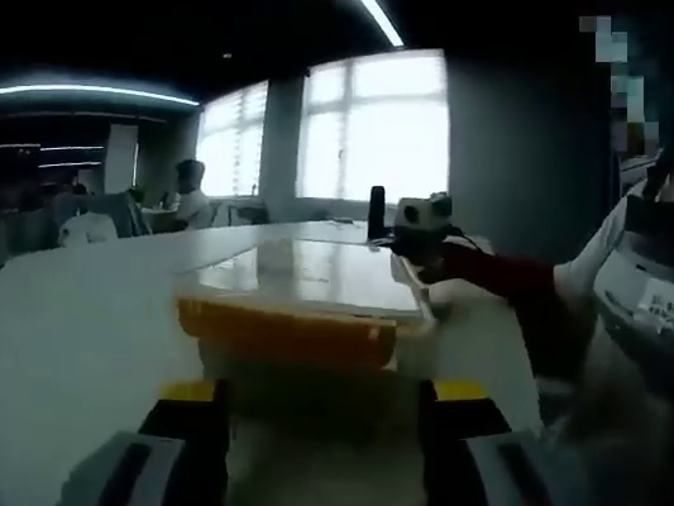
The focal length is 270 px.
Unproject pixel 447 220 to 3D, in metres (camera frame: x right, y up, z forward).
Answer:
(0.169, 0.050, 0.388)

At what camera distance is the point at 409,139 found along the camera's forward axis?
248.3 centimetres

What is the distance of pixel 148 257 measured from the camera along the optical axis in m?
0.560

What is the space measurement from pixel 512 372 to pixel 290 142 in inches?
132.98

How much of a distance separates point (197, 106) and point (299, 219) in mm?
3307

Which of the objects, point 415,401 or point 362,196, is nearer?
point 415,401

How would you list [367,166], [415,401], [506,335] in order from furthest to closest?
1. [367,166]
2. [506,335]
3. [415,401]

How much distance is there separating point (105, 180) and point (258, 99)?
12.393 feet

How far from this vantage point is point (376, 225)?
1.094 m

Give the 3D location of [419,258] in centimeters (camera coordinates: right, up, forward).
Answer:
(12.5, -0.9, 39.7)

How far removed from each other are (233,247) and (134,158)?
19.550 ft

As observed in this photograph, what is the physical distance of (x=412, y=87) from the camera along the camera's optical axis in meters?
2.346

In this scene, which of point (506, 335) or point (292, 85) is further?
point (292, 85)

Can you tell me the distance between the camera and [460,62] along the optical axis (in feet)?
6.562

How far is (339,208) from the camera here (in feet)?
9.670

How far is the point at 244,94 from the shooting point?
3470 millimetres

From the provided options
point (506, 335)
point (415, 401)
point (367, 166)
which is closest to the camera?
point (415, 401)

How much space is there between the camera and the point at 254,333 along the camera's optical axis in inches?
5.04

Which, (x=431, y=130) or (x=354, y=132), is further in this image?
(x=354, y=132)

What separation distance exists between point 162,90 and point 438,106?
4.222m

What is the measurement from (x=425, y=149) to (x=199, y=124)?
13.082ft

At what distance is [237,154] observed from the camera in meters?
3.659

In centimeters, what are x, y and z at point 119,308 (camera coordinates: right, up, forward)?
(-30.0, -7.5, 27.6)
